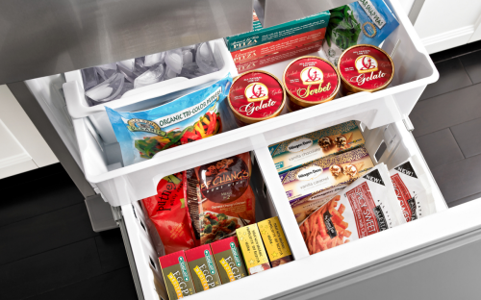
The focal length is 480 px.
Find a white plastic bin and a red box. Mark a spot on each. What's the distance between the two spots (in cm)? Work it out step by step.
White plastic bin: pixel (140, 93), depth ~ 76.9 cm
Red box: pixel (278, 45), depth ~ 91.3 cm
Difference across the image ~ 25.7 cm
Depth difference = 91.3 - 76.9 = 14.4 cm
Distance = sqrt(difference across the image**2 + depth difference**2) = sqrt(25.7**2 + 14.4**2) = 29.5 cm
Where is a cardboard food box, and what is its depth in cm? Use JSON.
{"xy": [276, 31], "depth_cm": 87.4}
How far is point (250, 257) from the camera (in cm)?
82.4
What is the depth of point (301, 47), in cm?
95.1
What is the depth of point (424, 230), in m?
0.749
